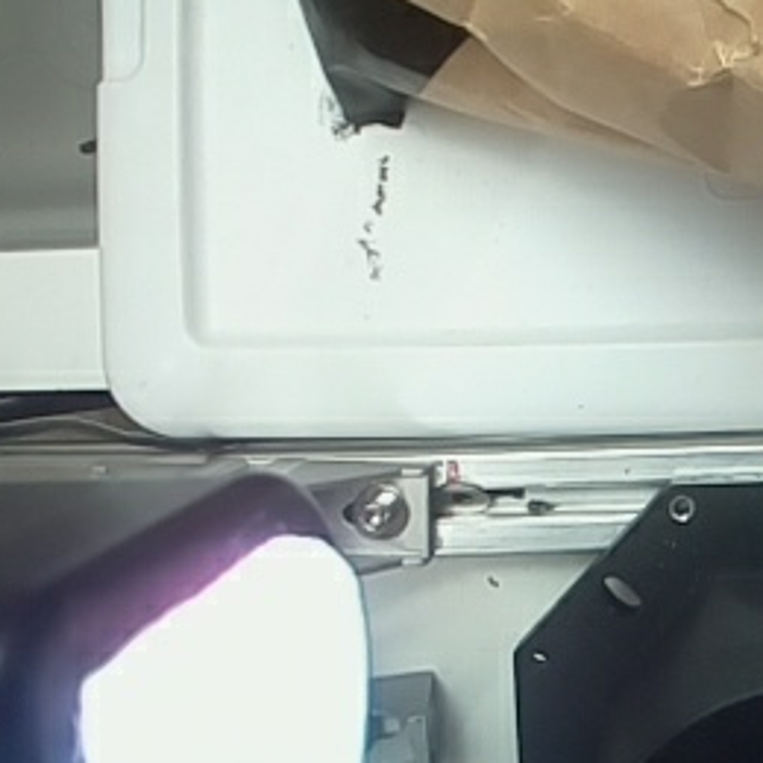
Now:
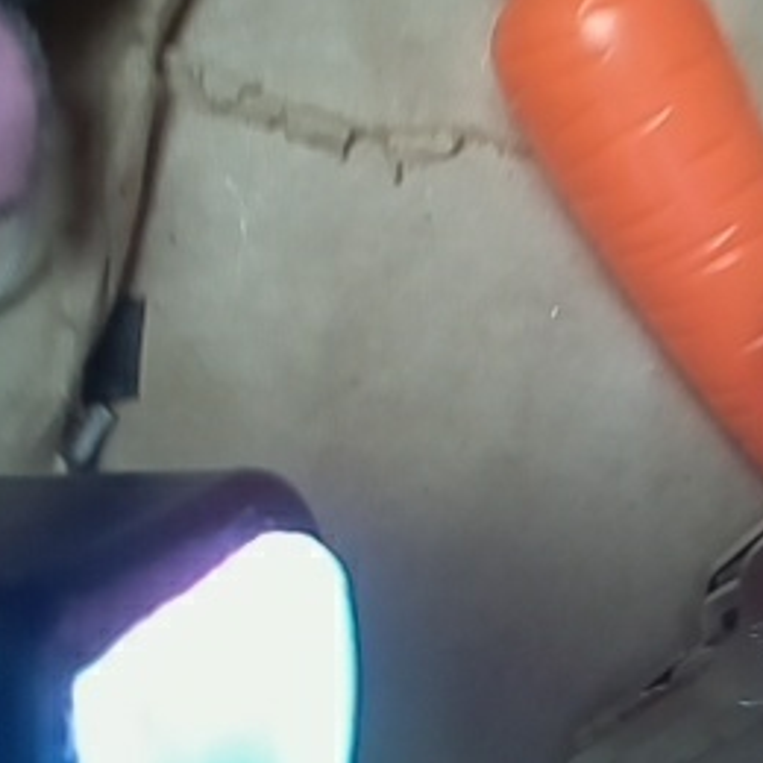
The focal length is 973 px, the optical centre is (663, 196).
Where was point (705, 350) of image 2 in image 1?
out of view
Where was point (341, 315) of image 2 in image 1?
out of view
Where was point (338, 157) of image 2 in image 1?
out of view
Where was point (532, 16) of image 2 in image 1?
out of view
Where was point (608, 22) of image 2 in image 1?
out of view
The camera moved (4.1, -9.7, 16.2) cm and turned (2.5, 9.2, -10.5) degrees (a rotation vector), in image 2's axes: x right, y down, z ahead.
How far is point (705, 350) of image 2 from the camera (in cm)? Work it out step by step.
Same point in image 1: out of view, so can't triangulate
Depth by eye ≈ 12.3 cm
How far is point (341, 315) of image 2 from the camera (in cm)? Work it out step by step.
Same point in image 1: out of view, so can't triangulate
Depth by eye ≈ 13.1 cm
